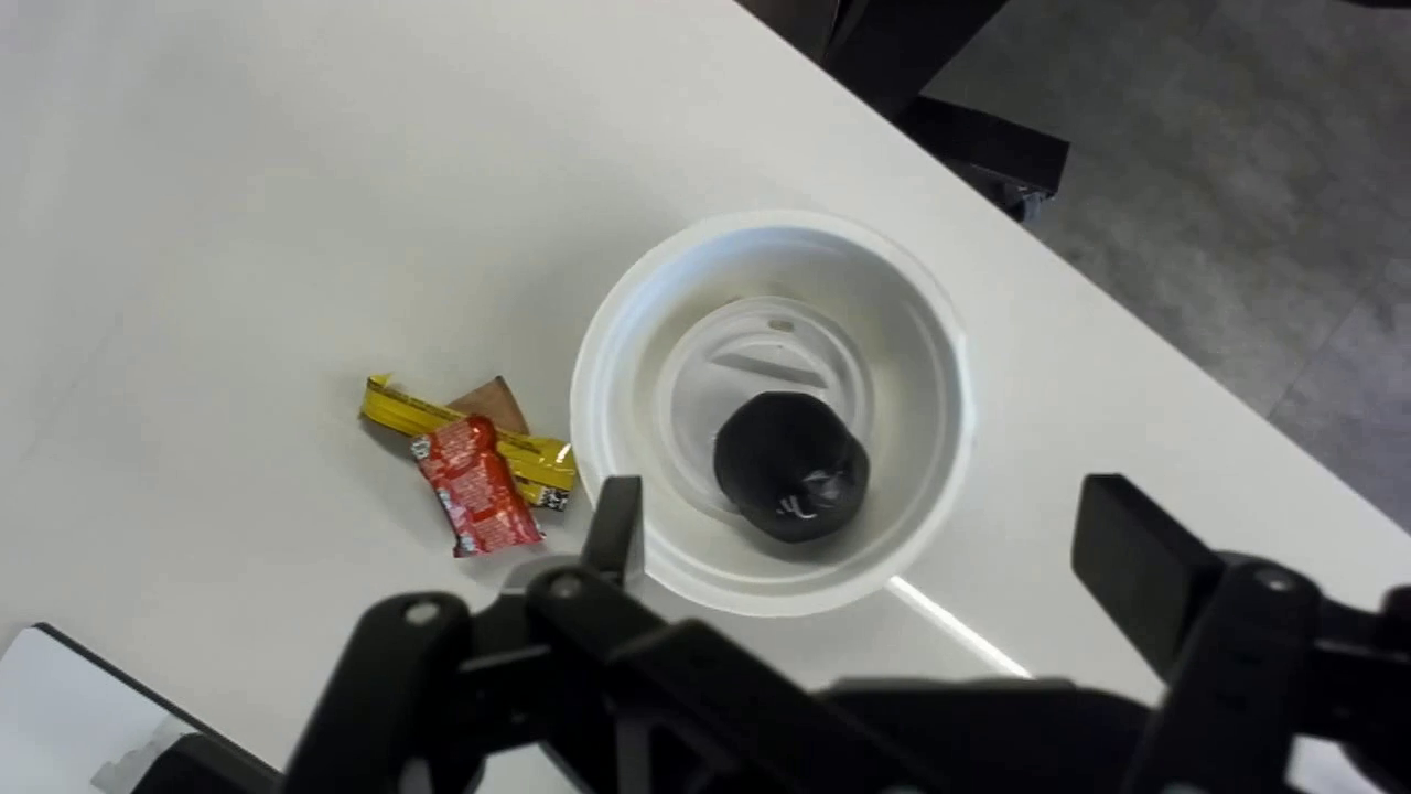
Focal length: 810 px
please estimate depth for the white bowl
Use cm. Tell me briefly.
Estimated at 31.0 cm.
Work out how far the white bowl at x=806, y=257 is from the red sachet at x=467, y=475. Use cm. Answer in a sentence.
My estimate is 16.1 cm.
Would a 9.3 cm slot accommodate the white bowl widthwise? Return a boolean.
False
